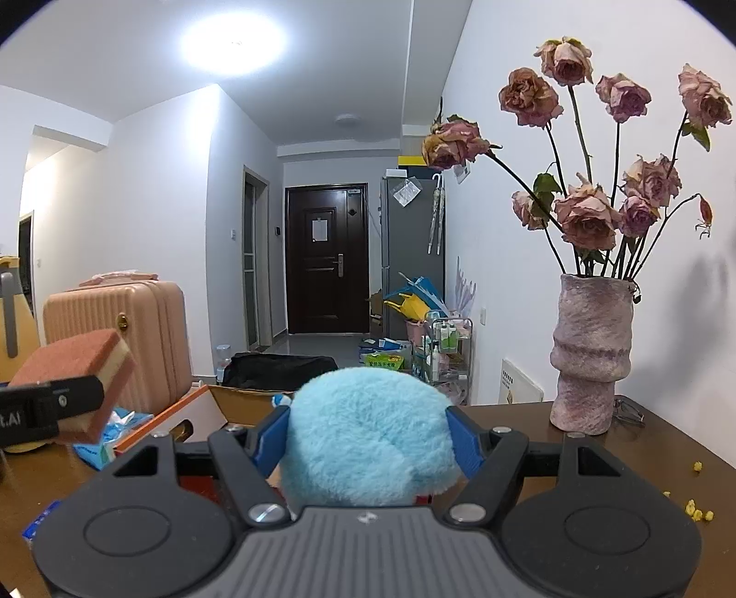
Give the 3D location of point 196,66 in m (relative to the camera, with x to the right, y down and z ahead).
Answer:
(-1.391, -2.141, 1.863)

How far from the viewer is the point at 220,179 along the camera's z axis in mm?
2666

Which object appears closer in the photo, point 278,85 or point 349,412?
point 349,412

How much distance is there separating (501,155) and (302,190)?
3.707 metres

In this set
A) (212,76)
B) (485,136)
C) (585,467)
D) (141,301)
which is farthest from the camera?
(212,76)

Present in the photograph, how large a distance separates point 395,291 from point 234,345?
64.07 inches

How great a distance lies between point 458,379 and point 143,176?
10.318 feet

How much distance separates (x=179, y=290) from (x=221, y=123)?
2.842m

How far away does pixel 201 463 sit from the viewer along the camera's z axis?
0.083 metres

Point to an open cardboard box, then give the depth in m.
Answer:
[207,410], 0.467 m

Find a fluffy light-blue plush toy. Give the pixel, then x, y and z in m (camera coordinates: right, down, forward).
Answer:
(368,428), at (0.000, 0.035, 0.122)

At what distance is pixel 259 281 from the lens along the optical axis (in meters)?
3.917

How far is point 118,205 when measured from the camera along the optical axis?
2442 mm

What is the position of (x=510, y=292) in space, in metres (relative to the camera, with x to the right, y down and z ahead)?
(0.607, -0.168, 1.372)

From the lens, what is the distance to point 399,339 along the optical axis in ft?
10.089

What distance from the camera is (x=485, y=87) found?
4.403 ft

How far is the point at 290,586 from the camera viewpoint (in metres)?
0.038

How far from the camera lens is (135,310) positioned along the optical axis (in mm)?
438

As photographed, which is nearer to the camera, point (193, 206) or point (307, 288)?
point (193, 206)
